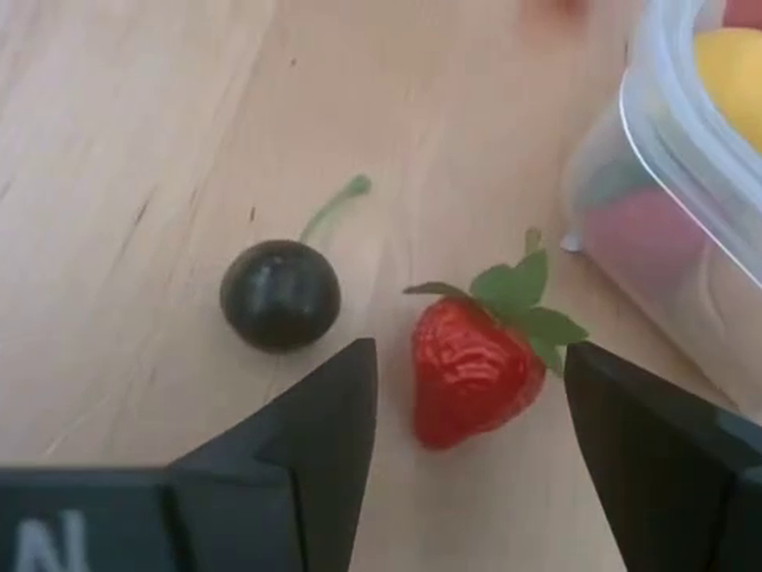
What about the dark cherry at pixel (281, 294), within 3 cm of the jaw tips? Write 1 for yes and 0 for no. 0
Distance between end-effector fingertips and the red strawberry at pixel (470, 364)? About 3 mm straight-line.
